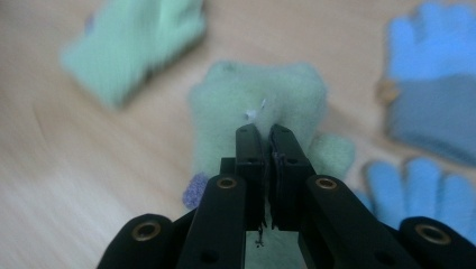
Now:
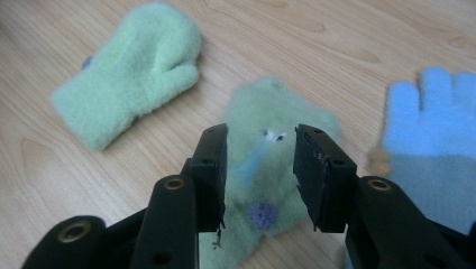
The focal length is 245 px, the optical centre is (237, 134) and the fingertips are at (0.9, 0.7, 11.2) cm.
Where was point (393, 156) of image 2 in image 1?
[398, 84]
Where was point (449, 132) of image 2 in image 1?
[447, 56]
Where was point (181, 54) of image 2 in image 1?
[185, 5]
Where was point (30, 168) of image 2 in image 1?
[48, 130]
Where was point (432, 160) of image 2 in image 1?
[434, 83]
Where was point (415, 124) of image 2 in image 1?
[416, 54]
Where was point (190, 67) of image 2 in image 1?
[196, 18]
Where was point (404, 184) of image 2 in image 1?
[410, 106]
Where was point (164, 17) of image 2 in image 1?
out of view
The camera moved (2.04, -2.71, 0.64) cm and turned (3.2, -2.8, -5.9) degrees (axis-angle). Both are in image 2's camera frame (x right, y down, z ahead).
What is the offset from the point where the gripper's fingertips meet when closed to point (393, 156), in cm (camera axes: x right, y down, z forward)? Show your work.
In image 1: (398, 84)
Lens distortion: small
With the camera's turn undone = (398, 84) rotated by (-3.2, 2.8, 5.9) degrees = (418, 114)
Disparity in y = 114 - 156 = -42 px
Pixels from centre = 114 - 134 = -20 px
Depth = (focal length · move down - pixels from centre · move ahead) / disparity = (245 · (-2.71) - (-20) · 0.64) / (-42) = (-663.95 - (-12.8)) / (-42) = -651.15 / (-42) = 15.5 cm
Right of the camera = (x - centre x) · depth / focal length = (393 - 237) · 15.5 / 245 = 9.9 cm
Down from the camera = (y - centre y) · depth / focal length = (156 - 134) · 15.5 / 245 = 1.4 cm
From the fingertips = (right, down, depth) - fingertips = (9.9, 1.4, 15.5) - (0.9, 0.7, 11.2) = (9.0, 0.7, 4.3) cm
Between the fingers? no
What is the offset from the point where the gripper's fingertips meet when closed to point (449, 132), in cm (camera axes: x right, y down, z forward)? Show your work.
In image 1: (447, 56)
Lens distortion: small
With the camera's turn undone = (447, 56) rotated by (-3.2, 2.8, 5.9) degrees = (472, 91)
Disparity in y = 91 - 132 = -41 px
Pixels from centre = 91 - 134 = -43 px
Depth = (focal length · move down - pixels from centre · move ahead) / disparity = (245 · (-2.71) - (-43) · 0.64) / (-41) = (-663.95 - (-27.52)) / (-41) = -636.43 / (-41) = 15.5 cm
Right of the camera ≈ 13.6 cm
Down from the camera ≈ -0.1 cm
From the fingertips = (right, down, depth) - fingertips = (13.6, -0.1, 15.5) - (0.9, 0.7, 11.2) = (12.7, -0.8, 4.3) cm
Between the fingers? no
